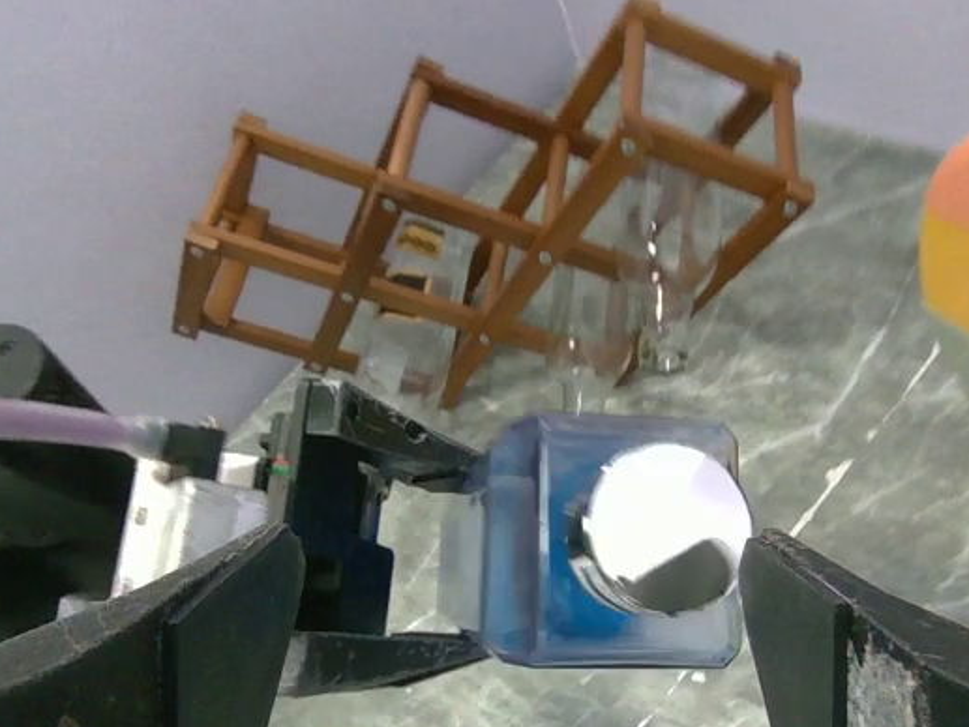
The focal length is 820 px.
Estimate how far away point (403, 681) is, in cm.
31.3
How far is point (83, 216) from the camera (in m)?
0.647
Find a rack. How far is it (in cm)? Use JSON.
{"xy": [237, 240], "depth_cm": 56.5}
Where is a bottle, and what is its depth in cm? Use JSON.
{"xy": [574, 600], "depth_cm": 23.5}
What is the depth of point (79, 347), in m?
0.689
